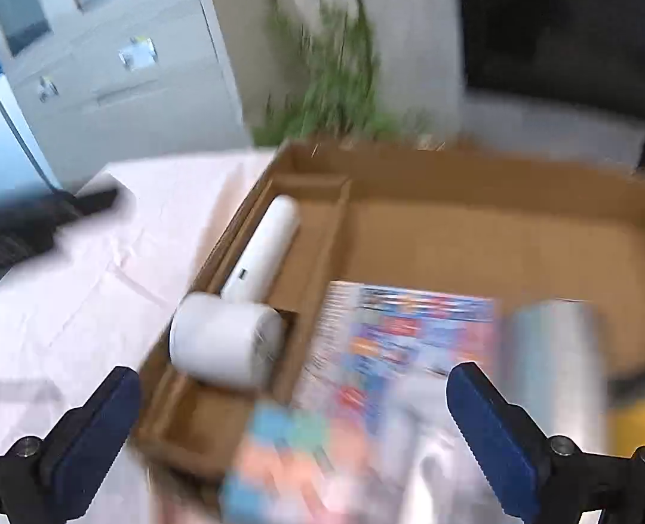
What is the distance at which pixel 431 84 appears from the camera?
795mm

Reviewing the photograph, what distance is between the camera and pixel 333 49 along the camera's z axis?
0.793 metres

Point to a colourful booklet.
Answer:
[412,323]

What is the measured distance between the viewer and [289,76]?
78.1cm

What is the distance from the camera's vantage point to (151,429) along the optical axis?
0.179 metres

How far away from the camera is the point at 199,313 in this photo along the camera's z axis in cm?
20.7

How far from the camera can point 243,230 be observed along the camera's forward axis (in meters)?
0.275

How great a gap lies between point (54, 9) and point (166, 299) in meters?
0.828

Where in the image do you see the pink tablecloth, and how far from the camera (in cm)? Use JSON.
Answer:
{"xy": [76, 299], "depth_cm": 36.1}

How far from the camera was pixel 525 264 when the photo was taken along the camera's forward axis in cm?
27.5

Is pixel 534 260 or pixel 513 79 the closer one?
pixel 534 260

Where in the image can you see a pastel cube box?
(285, 465)

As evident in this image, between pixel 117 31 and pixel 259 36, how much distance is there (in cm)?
31.0

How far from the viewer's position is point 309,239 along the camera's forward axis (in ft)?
0.948

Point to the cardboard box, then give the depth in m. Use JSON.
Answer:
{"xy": [518, 227], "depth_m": 0.294}

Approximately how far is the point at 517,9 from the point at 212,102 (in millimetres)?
592

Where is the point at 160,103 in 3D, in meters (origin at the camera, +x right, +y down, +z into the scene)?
(-0.343, -0.342, 0.681)

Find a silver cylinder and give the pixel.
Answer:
[554,358]

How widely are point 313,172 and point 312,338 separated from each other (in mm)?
172

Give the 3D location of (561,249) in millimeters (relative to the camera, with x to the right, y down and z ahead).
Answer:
(213, -10, 275)

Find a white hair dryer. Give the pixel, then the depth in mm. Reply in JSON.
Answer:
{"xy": [240, 316], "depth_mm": 201}

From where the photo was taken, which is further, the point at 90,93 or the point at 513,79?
the point at 90,93

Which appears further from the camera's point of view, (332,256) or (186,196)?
(186,196)
